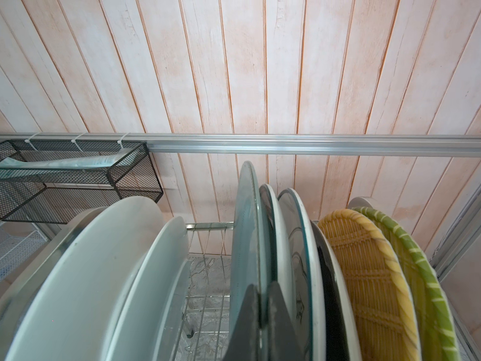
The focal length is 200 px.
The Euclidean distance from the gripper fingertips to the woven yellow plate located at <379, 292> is four inches.
